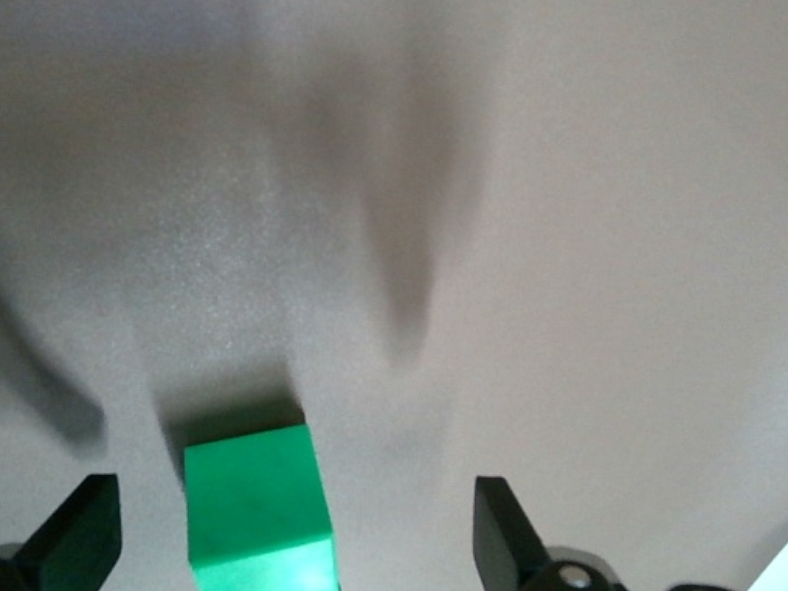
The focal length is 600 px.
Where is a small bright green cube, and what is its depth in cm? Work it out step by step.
Location: (261, 545)
Opposite edges: (188, 542), (328, 514)
Apparent size = sqrt((328 - 188)**2 + (542 - 514)**2) = 143 px
Actual size ~ 3.3 cm
Depth = focal length * actual size / apparent size = 600 * 3.3 / 143 = 13.8 cm
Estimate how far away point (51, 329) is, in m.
0.126
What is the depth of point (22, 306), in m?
0.122
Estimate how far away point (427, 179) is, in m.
0.130
